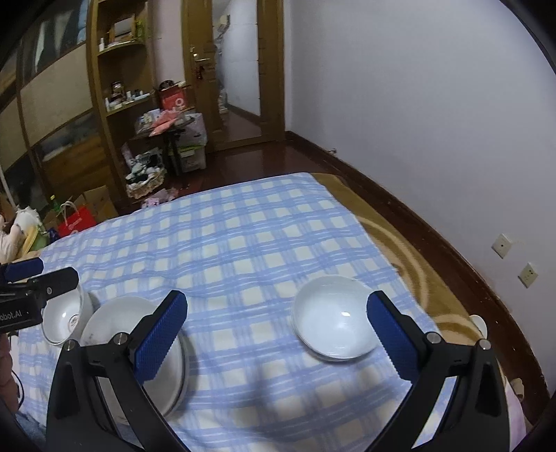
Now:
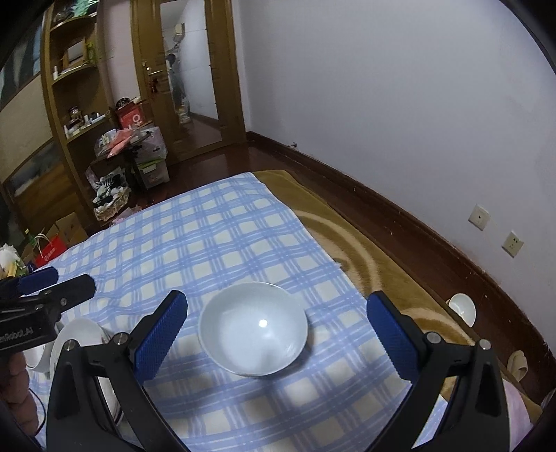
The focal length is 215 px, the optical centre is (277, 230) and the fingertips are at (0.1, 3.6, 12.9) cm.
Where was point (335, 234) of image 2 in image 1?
[390, 242]
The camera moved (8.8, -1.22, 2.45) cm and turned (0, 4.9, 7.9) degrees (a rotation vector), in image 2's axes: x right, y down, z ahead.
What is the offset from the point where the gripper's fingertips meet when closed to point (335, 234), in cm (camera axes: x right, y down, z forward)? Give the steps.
Same point in image 1: (390, 242)
Lens distortion: too large to triangulate
Depth: about 36.8 cm
Right of the camera: about 10.2 cm
Down from the camera: about 0.7 cm
Offset = (right, down, depth) - fingertips = (10.2, 0.7, 36.8) - (0.1, 3.6, 12.9) = (10.1, -2.9, 23.9) cm
Between the fingers? no
